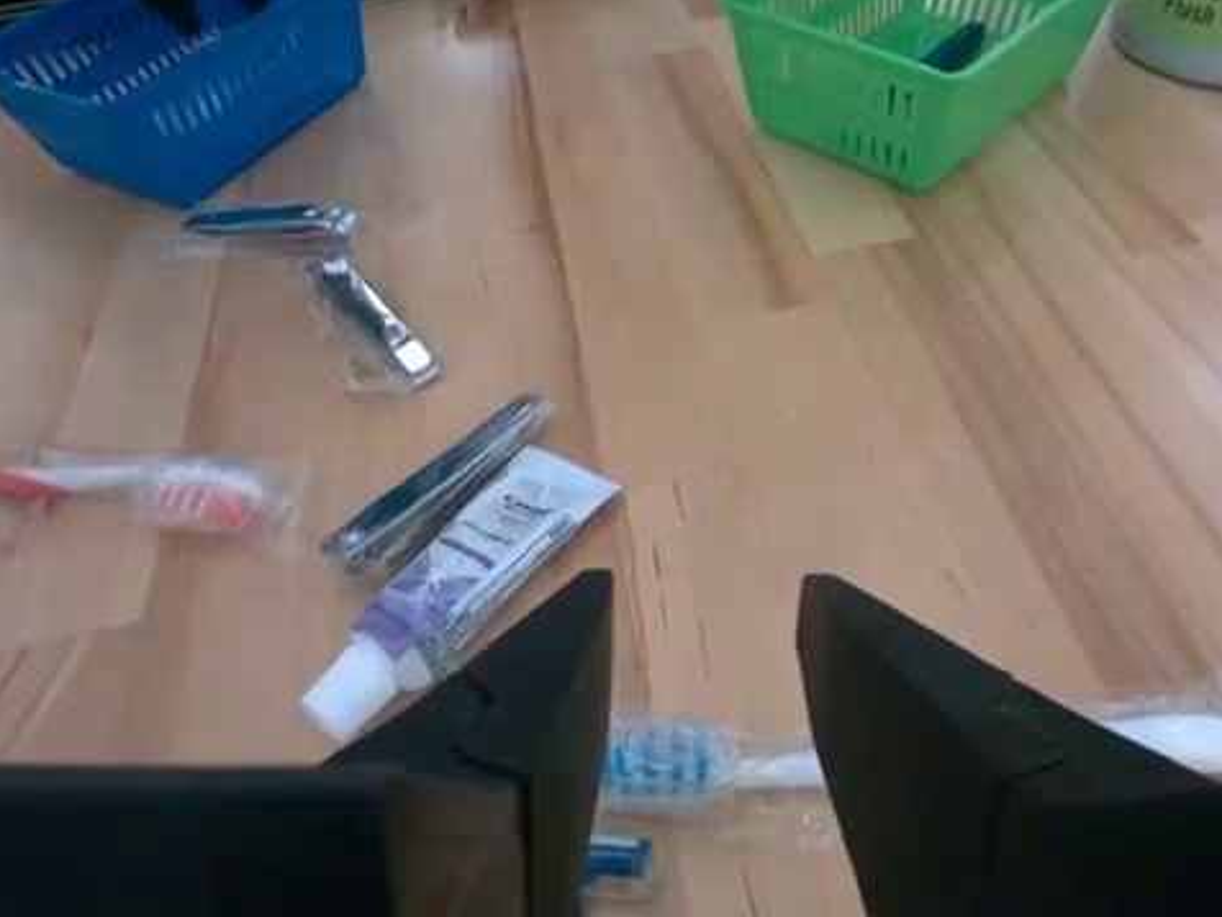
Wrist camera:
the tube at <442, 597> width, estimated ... 2.6 centimeters
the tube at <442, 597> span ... 10.0 centimeters
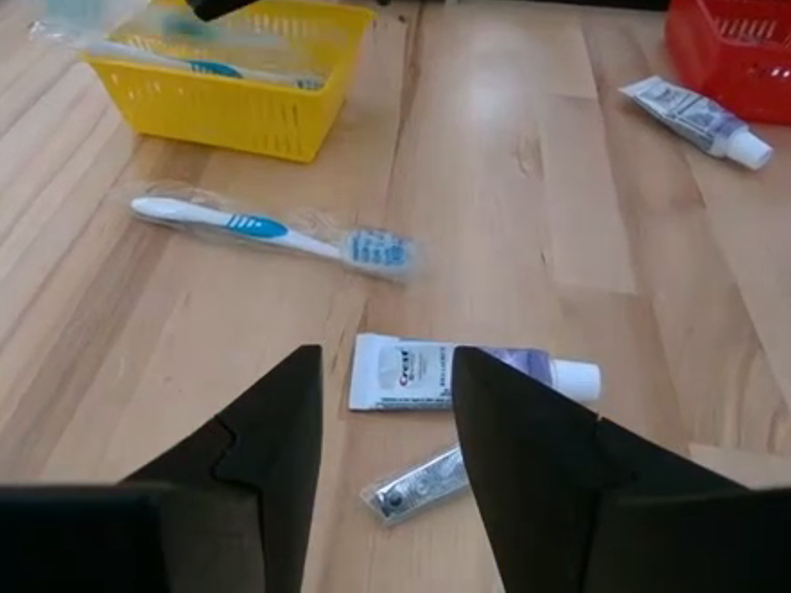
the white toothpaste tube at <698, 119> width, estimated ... 3.0 centimeters
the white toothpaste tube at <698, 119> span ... 9.9 centimeters
